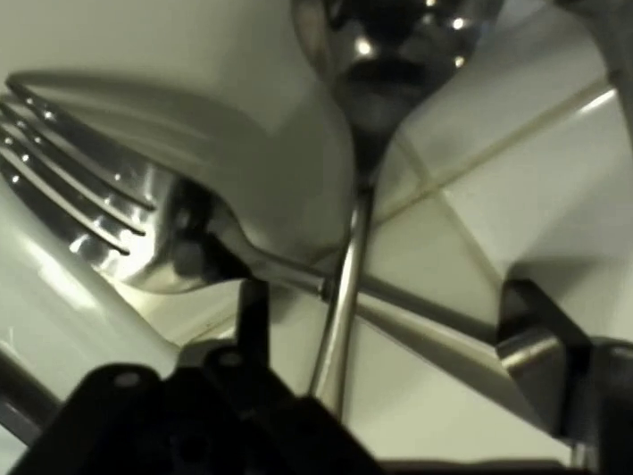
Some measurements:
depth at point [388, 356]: 0.18 metres
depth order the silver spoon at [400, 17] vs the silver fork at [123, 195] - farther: the silver fork
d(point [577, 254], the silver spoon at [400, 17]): 0.09 metres
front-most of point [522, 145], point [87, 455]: point [87, 455]
